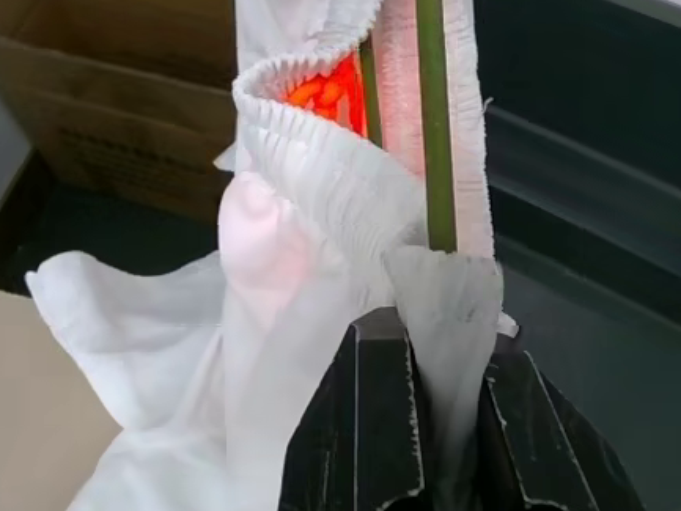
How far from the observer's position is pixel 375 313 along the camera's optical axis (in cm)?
8.1

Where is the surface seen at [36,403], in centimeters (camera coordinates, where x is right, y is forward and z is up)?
(-14.4, 29.7, -7.0)

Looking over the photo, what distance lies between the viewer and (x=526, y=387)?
6.7 centimetres

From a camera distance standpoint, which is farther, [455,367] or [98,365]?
[98,365]

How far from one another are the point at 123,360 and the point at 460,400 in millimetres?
255

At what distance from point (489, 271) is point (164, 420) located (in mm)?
240

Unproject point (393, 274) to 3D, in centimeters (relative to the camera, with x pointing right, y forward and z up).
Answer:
(0.7, 7.8, -0.2)

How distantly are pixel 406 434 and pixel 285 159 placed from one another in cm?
6.5

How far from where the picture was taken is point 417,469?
0.059 m

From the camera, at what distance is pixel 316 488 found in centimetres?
6.0

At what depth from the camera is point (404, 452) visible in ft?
0.200

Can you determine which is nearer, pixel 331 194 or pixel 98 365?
pixel 331 194

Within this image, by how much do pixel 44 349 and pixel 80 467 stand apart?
2.60 inches

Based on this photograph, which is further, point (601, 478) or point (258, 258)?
point (258, 258)

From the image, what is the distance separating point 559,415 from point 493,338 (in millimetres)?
11

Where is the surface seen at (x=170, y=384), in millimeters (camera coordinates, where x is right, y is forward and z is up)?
(-78, 288, -60)

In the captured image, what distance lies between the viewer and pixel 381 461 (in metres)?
0.060

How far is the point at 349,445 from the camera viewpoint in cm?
6.2

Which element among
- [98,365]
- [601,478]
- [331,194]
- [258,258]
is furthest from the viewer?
[98,365]

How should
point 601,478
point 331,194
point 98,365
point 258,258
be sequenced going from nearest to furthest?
1. point 601,478
2. point 331,194
3. point 258,258
4. point 98,365

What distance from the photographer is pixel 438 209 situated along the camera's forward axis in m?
0.081

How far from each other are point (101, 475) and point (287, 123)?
0.719 ft

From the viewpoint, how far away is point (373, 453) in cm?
6.1
